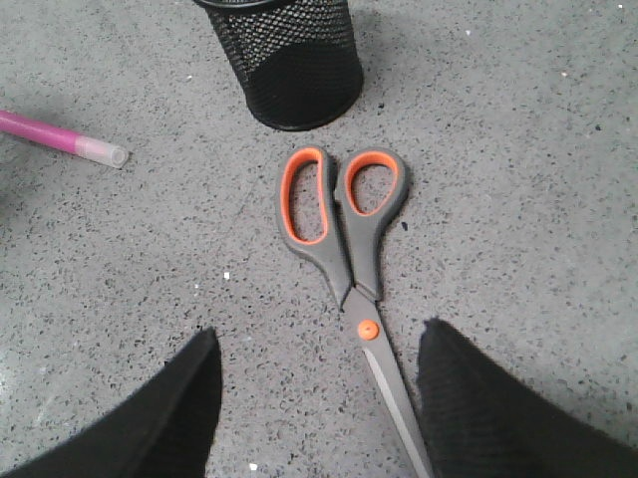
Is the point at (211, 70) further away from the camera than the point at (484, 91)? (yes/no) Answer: Yes.
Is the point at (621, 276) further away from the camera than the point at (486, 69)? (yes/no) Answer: No.
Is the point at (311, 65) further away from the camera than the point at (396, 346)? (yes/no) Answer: Yes.
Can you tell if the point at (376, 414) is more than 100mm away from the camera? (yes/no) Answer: Yes.
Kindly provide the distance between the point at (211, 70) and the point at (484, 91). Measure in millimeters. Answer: 195
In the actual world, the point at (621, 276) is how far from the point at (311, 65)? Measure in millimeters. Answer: 197
